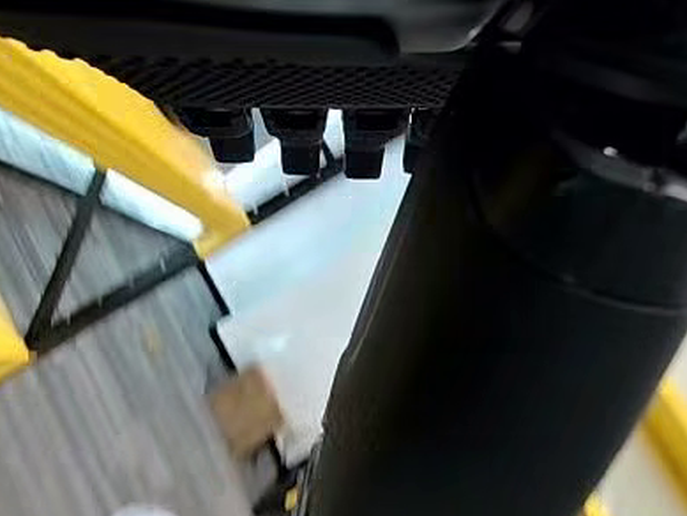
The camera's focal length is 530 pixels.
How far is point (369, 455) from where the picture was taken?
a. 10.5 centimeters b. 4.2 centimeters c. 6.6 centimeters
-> c
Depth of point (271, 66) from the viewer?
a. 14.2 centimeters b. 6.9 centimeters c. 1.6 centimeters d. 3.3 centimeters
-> b
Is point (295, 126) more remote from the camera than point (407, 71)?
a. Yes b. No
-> a
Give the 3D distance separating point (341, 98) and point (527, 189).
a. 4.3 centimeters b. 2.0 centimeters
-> a
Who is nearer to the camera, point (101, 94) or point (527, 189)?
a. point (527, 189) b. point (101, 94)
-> a
